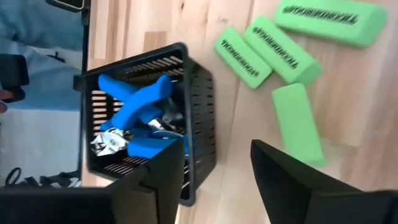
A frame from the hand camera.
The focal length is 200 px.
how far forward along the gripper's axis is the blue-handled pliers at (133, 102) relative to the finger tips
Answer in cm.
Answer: ~5.8 centimetres
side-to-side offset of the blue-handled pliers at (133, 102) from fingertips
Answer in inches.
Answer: 2.5 inches to the left
